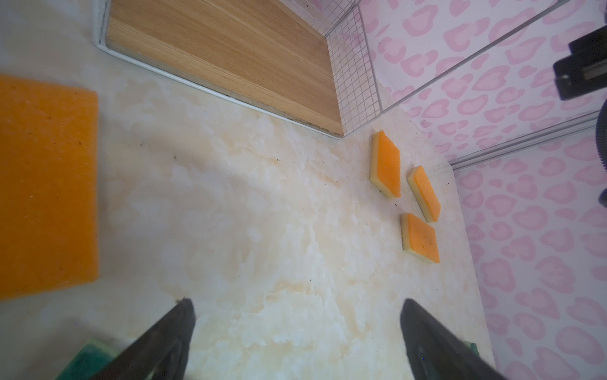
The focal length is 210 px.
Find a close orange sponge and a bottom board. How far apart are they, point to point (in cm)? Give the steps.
Close orange sponge: at (46, 184), depth ~ 12.0 cm
Bottom board: at (230, 55), depth ~ 23.5 cm
Gap in the image plane ~ 15.2 cm
Depth gap = 23.5 - 12.0 = 11.5 cm
Straight-line distance = sqrt(gap in the image plane**2 + depth gap**2) = sqrt(15.2**2 + 11.5**2) = 19.1 cm
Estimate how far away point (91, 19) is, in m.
0.17
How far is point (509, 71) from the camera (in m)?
0.53
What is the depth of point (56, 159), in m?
0.12
